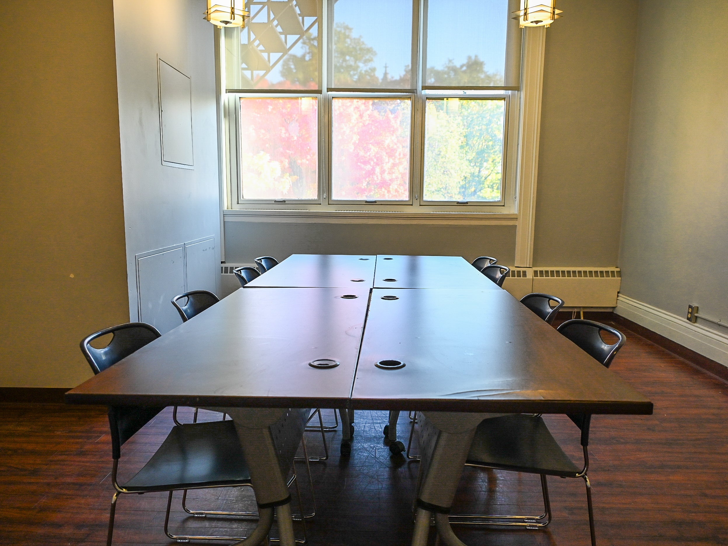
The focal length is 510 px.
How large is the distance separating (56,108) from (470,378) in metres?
3.16

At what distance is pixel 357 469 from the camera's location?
2594 millimetres

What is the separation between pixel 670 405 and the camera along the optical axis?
11.3ft

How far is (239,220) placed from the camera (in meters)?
5.86

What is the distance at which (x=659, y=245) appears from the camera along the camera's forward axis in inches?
198

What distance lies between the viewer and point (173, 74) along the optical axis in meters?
4.24

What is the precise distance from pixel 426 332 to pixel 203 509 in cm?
127

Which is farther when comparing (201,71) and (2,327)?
(201,71)

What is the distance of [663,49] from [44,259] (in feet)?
18.9

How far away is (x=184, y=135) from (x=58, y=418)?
8.30 ft

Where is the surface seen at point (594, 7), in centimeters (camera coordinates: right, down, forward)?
(250, -288, 550)

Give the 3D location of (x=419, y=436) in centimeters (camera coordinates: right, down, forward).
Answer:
(30, 89, 276)

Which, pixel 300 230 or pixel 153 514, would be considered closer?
pixel 153 514

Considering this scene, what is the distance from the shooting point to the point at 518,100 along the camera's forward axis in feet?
18.8

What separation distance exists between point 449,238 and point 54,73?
13.2ft

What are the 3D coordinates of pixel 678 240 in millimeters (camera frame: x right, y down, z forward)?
(2915, -305, 4697)

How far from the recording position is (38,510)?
219 cm

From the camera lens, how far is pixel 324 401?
137cm

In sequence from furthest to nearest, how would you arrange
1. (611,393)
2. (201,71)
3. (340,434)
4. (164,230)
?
(201,71)
(164,230)
(340,434)
(611,393)

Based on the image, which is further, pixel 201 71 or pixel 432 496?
pixel 201 71

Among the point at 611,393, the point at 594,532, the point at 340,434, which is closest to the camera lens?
the point at 611,393

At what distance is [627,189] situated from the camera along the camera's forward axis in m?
5.68

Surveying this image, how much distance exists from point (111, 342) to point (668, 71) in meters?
5.41
